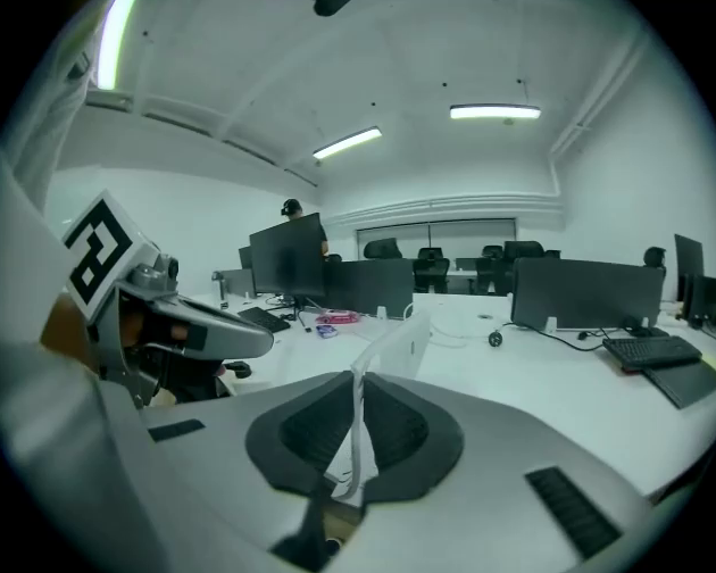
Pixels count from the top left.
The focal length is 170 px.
The surface at column 219, row 238 sits 2.2m from the camera.
Between the surface at column 335, row 287 and the surface at column 371, row 207, the one lying at greater depth is the surface at column 371, row 207.
The surface at column 431, row 331 lies at roughly 0.6m from the camera.
The estimated depth of the surface at column 236, row 277 from the camera is 1.4m.
Of the surface at column 263, row 252 and the surface at column 217, row 191, the one with the larger depth is the surface at column 217, row 191.
